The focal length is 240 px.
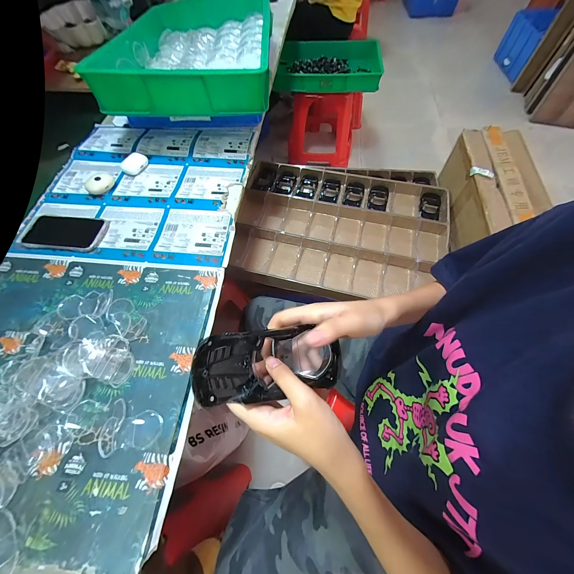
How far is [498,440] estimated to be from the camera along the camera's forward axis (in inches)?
7.81

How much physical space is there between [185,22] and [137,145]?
492 mm

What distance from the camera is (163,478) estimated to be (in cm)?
31.5

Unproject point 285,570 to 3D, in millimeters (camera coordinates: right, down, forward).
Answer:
(-2, 475, 409)

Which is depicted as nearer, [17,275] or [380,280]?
[17,275]

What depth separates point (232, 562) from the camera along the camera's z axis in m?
0.446

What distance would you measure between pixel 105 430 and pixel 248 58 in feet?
2.760

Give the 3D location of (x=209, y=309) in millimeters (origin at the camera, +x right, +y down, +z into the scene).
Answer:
(-132, 38, 419)

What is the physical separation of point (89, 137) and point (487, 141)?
114.5 cm

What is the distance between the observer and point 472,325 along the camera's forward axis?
9.95 inches

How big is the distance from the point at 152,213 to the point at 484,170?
877mm

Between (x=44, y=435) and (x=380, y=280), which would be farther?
(x=380, y=280)

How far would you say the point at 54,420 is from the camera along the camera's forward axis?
1.098 feet

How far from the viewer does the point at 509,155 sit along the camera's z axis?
2.360 ft

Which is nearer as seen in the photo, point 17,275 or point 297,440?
point 297,440

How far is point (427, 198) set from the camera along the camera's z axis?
2.722ft

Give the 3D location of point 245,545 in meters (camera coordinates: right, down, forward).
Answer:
(-0.076, 0.473, 0.448)

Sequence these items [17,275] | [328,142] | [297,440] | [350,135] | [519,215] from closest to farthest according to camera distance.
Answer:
[297,440] < [17,275] < [519,215] < [350,135] < [328,142]

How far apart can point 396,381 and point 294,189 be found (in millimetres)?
657

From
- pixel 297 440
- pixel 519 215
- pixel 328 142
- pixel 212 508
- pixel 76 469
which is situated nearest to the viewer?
pixel 297 440

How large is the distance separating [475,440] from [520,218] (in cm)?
64.5

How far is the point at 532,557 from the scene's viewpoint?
0.169 m

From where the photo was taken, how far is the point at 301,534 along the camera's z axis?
0.427 m
